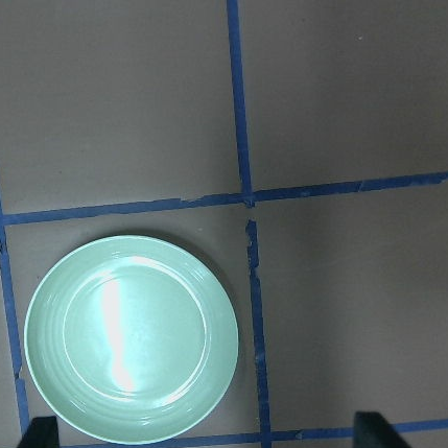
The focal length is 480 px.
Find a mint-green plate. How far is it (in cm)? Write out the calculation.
Pixel: (131, 339)
Endpoints: (24, 339), (238, 339)
Apparent size = 238 - 24 = 214 px
True size ~ 20.9 cm
Distance = focal length * true size / apparent size = 480 * 20.9 / 214 = 46.9 cm
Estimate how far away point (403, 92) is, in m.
0.445
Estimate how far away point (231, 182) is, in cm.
46.1
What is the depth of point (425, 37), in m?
0.438
